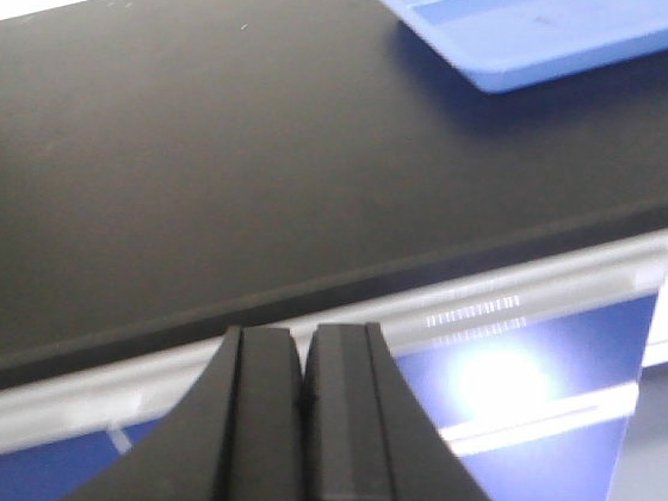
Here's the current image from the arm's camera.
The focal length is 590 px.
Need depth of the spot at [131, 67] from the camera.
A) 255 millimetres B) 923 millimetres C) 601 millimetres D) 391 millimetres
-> C
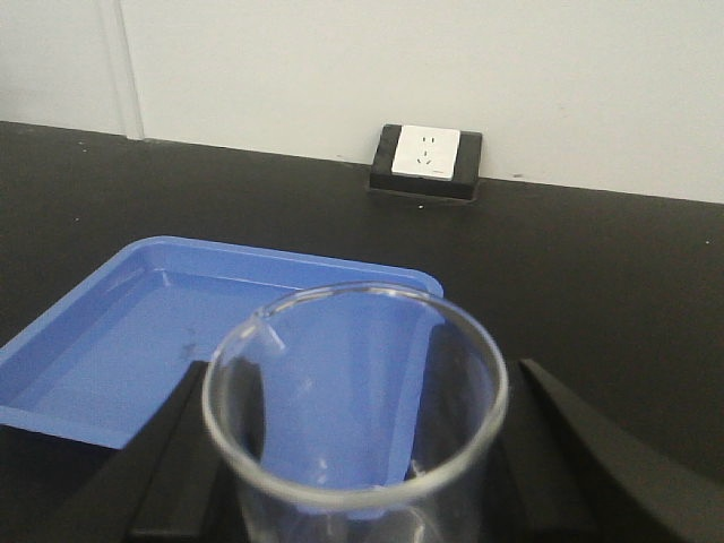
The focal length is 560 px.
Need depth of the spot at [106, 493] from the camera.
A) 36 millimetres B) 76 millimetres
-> B
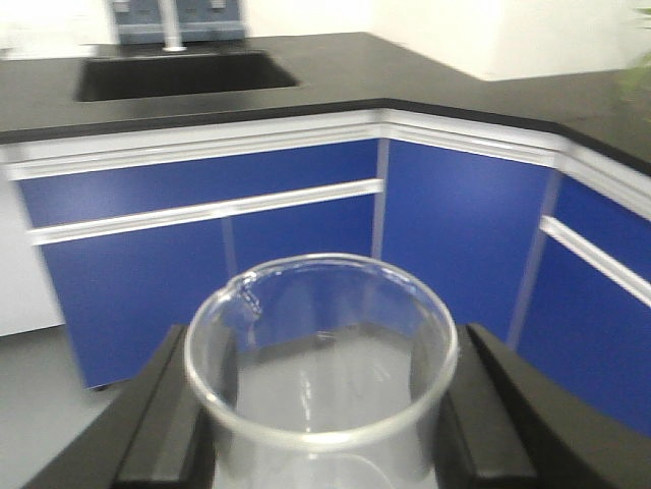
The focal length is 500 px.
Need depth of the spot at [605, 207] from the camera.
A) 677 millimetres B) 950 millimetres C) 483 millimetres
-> B
